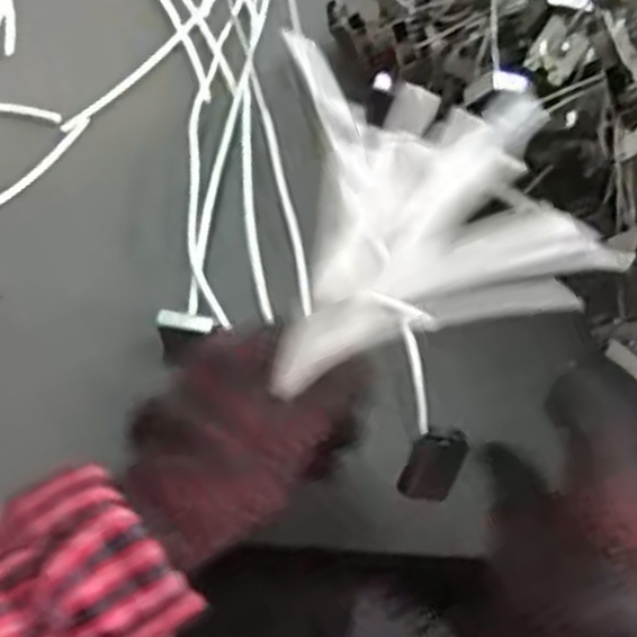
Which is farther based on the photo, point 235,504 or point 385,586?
point 385,586

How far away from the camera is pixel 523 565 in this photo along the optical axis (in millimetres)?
344

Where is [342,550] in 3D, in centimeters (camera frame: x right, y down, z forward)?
(1.4, 13.0, 46.3)

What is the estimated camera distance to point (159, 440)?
0.373 metres

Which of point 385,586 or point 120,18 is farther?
point 120,18

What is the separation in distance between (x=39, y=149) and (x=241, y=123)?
0.128 m

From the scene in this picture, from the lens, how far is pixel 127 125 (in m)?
0.575

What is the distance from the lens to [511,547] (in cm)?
35.0

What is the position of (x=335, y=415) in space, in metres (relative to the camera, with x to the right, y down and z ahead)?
(0.008, 0.046, 0.390)

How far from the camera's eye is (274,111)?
0.583 m

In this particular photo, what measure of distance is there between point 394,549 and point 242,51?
342mm

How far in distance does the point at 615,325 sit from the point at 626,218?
0.195ft

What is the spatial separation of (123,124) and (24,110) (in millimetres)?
67

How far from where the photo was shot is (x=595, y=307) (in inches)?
19.76

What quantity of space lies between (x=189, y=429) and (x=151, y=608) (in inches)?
3.03

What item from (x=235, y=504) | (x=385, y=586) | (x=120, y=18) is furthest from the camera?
(x=120, y=18)

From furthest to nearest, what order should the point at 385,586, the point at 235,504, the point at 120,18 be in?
the point at 120,18 → the point at 385,586 → the point at 235,504

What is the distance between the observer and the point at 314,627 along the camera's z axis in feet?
1.466

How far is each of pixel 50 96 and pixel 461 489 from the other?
1.201ft

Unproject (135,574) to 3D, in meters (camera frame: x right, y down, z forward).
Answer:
(-0.073, 0.103, 0.336)

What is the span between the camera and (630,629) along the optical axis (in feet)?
1.018

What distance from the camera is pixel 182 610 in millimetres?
351
